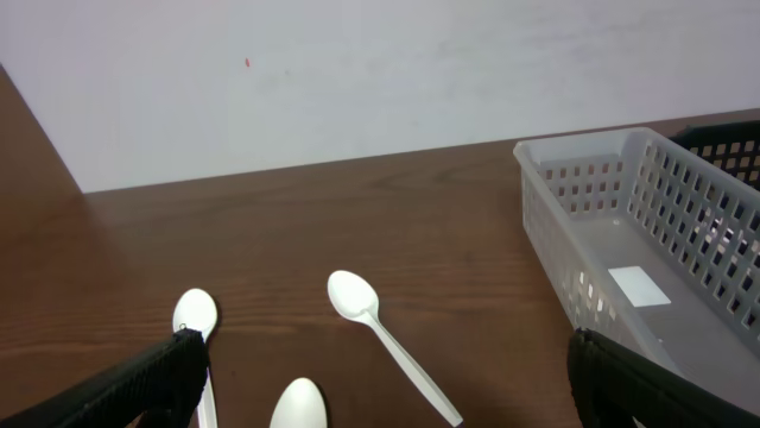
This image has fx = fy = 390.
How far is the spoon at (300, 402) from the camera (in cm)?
27.9
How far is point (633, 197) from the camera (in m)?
0.37
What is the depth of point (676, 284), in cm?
30.9
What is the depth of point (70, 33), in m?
0.51
